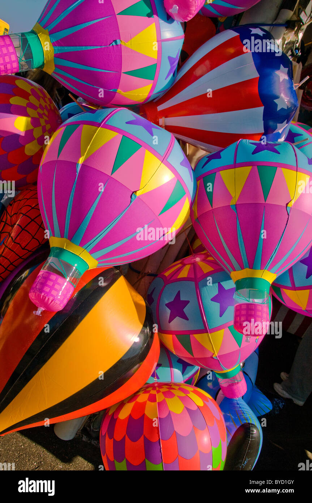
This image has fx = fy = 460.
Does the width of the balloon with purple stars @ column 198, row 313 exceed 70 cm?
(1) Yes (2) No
(2) No

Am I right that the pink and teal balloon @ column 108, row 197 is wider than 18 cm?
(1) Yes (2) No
(1) Yes

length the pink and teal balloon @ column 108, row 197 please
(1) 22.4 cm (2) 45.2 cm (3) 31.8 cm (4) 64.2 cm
(2) 45.2 cm

